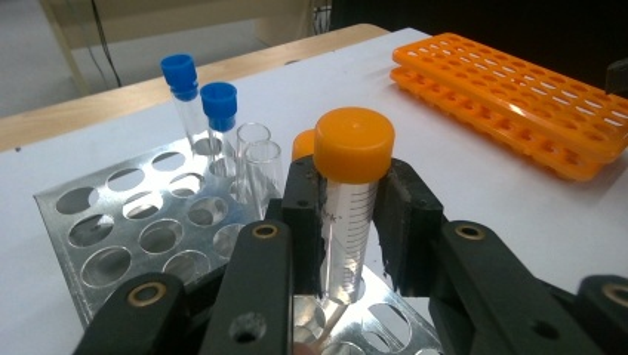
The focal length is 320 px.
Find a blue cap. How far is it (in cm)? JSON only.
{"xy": [176, 67], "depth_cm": 15.1}
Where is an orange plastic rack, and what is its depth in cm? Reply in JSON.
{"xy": [541, 113], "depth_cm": 30.6}
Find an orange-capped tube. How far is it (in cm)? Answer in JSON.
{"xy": [354, 136], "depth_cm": 8.8}
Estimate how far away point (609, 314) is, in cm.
5.3
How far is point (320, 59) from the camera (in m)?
0.466
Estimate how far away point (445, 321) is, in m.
0.073
